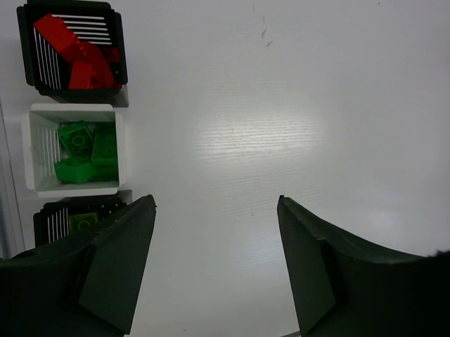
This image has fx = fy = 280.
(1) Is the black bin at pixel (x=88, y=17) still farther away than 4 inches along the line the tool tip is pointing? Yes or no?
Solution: Yes
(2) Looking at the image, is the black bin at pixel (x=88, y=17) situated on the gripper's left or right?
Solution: Left
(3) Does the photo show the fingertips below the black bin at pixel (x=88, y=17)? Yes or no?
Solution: Yes
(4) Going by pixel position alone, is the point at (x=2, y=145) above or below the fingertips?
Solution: Above
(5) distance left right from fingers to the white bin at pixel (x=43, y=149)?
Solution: 7.0 inches left
